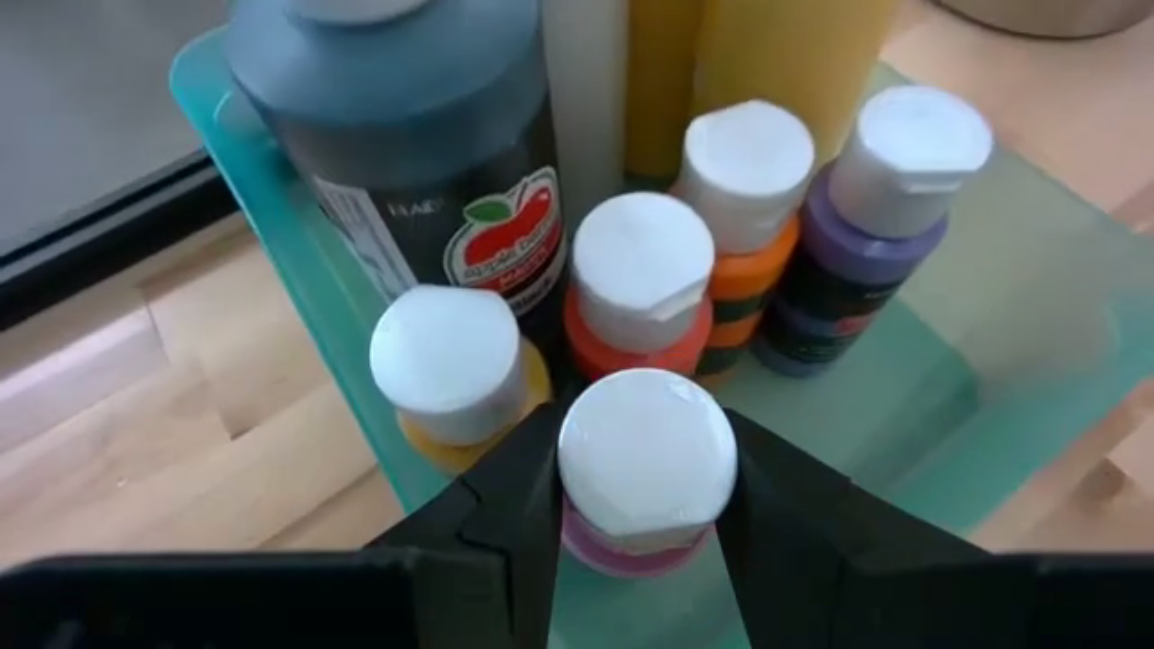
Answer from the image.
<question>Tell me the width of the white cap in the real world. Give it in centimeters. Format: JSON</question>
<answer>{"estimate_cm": 2.6}</answer>
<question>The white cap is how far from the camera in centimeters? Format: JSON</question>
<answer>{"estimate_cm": 8.6}</answer>
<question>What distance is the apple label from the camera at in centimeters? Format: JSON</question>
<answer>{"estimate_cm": 11.1}</answer>
